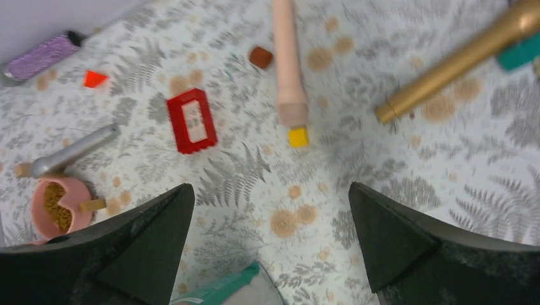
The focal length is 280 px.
Operator: Operator check: the yellow cube located at (298, 140) left or right of TCP?
Robot: Right.
Operator: Along the approach axis only, how far from the fingertips to the yellow cube located at (298, 140)?
Robot: ~7.8 in.
Operator: How far in front of the tool tip does the brown cube located at (261, 57) sit along the tool axis, ignoring sideways offset?
Robot: ~12.4 in.
